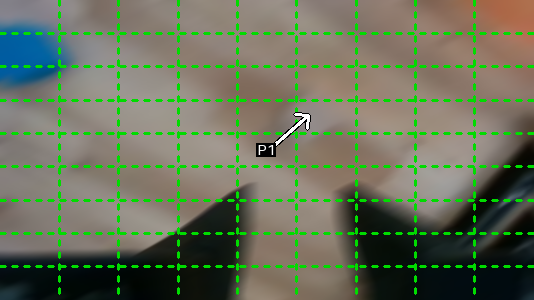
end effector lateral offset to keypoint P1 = 2 cm to the right
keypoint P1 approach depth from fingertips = 13 cm
